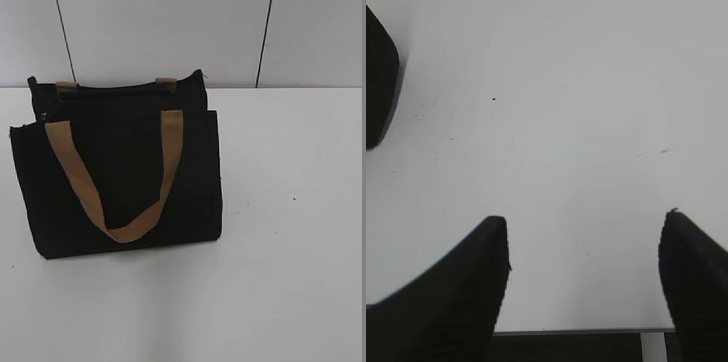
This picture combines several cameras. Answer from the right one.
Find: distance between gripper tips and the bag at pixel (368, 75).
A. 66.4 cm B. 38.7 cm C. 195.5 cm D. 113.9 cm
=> B
